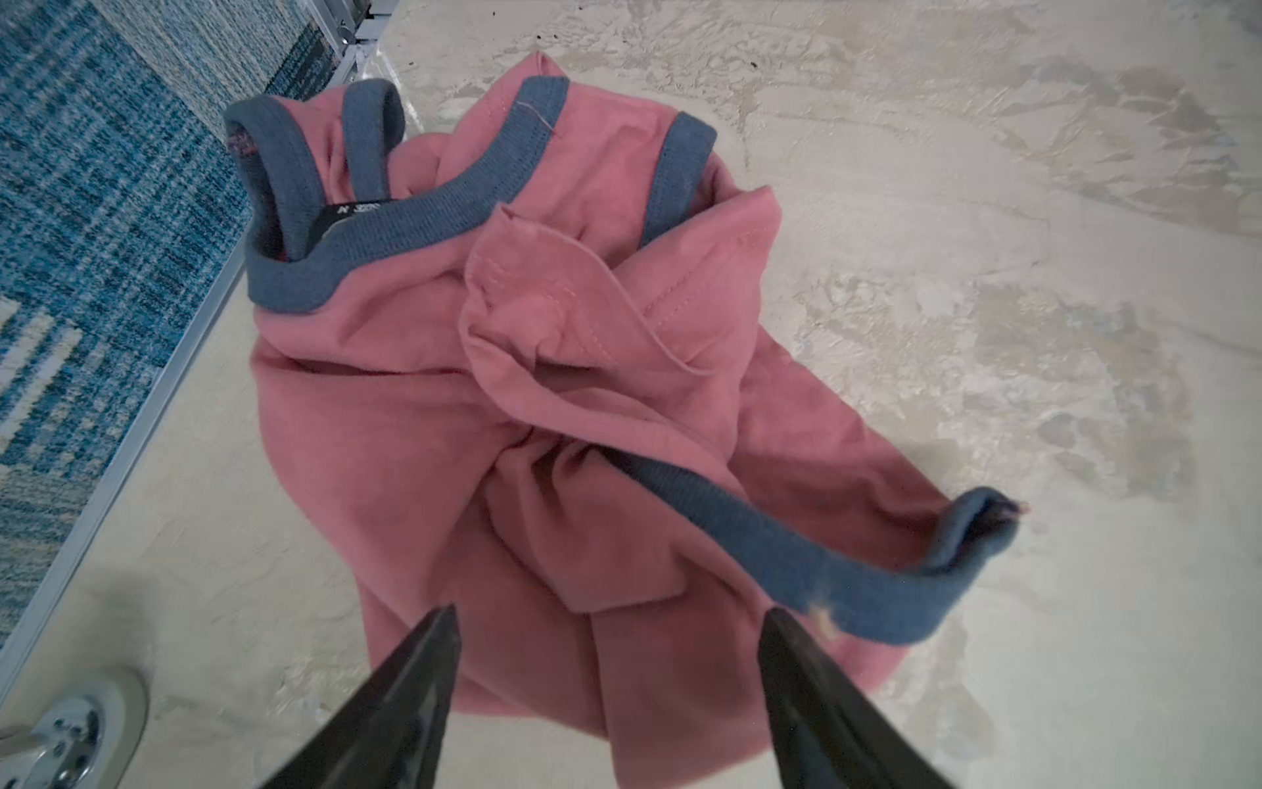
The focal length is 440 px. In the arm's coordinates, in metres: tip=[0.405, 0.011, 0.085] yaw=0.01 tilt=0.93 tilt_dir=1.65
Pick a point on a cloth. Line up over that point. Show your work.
Cloth: at (514, 324)
Spot straight below the gripper: (622, 630)
Offset right in the picture ~ -0.028 m
Offset up in the picture ~ 0.079 m
Picture right, in the arm's axes = (cos(yaw), sin(yaw)) = (cos(0.01), sin(0.01)) = (1.000, 0.010)
Picture up, in the arm's axes = (-sin(yaw), cos(yaw)) = (-0.010, 1.000)
Move = offset right * picture right + offset up * picture up = -0.028 * (1.000, 0.010) + 0.079 * (-0.010, 1.000) = (-0.029, 0.079) m
New position = tip + move = (0.405, 0.011) + (-0.029, 0.079) = (0.376, 0.090) m
Distance to move = sqrt((-0.029)**2 + 0.079**2) = 0.084 m
Lined up before the move (within 0.02 m)? 0.084 >= 0.02, so no
